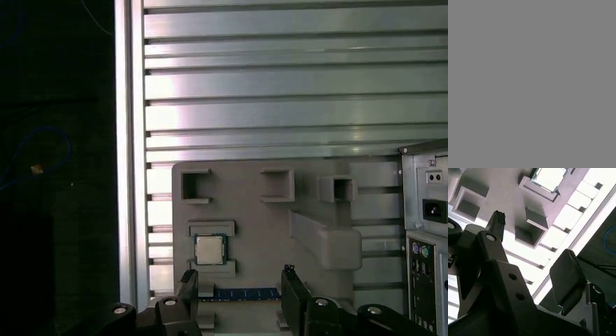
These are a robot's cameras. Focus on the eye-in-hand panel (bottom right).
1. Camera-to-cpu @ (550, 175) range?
Along the camera's viewing axis, the cpu @ (550, 175) is 296mm out.
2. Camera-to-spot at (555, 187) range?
Along the camera's viewing axis, the spot at (555, 187) is 306mm out.
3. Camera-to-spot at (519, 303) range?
Along the camera's viewing axis, the spot at (519, 303) is 77mm out.
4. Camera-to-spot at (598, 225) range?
Along the camera's viewing axis, the spot at (598, 225) is 362mm out.
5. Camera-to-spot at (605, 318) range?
Along the camera's viewing axis, the spot at (605, 318) is 96mm out.
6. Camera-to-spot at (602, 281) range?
Along the camera's viewing axis, the spot at (602, 281) is 1528mm out.
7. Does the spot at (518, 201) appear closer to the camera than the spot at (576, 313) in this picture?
no
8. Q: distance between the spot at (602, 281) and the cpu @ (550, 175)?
The segment joining the spot at (602, 281) and the cpu @ (550, 175) has a length of 1342mm.
